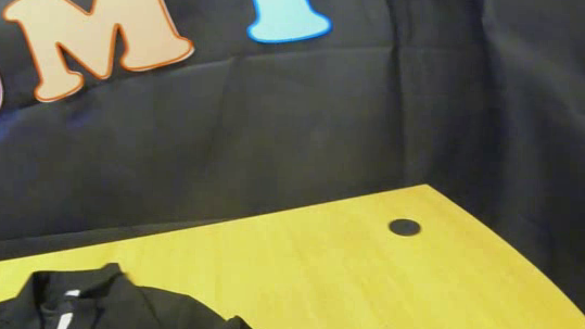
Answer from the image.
The tabletop at (x=404, y=227): less than 36 inches from camera? Answer yes or no. -> yes
Let me know whether the spot at pixel (x=299, y=228) is farther from the camera than 40 inches. Answer yes or no. -> no
which of the spot at pixel (x=383, y=242) and the spot at pixel (x=185, y=88) does the camera see from farther away -> the spot at pixel (x=185, y=88)
Could you estimate how far the spot at pixel (x=144, y=216) is from the camera? Give it in inches. -> 29.6 inches
